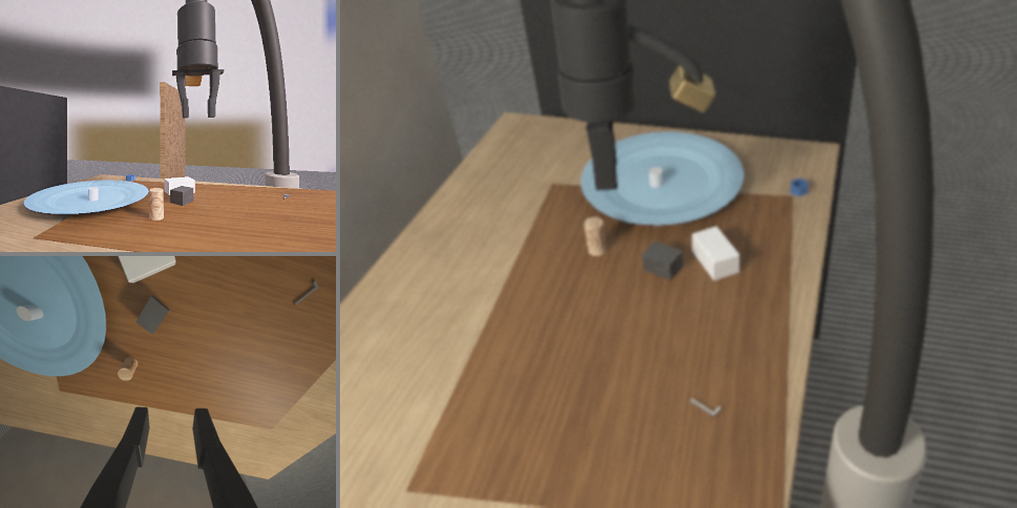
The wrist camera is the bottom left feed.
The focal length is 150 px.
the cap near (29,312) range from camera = 21.6 centimeters.
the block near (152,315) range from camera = 21.4 centimeters.
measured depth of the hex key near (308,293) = 21.6 centimeters.
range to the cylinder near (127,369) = 24.1 centimeters.
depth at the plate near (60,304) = 23.0 centimeters.
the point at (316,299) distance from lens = 22.3 centimeters.
